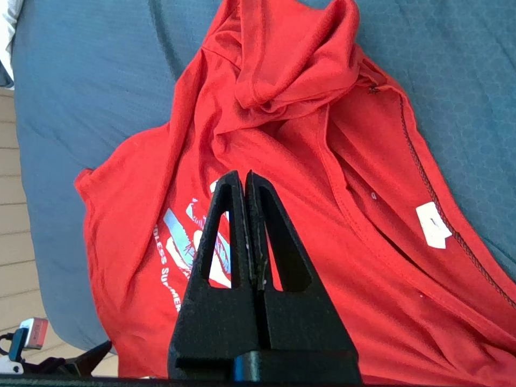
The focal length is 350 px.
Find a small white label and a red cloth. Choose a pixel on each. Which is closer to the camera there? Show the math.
Small white label: pixel (437, 231), depth ≈ 23.8 cm
Red cloth: pixel (291, 110), depth ≈ 29.3 cm
Compare the depths: 23.8 < 29.3
Closer: small white label
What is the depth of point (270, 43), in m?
0.306
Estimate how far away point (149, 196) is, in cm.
45.3
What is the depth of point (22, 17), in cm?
79.4
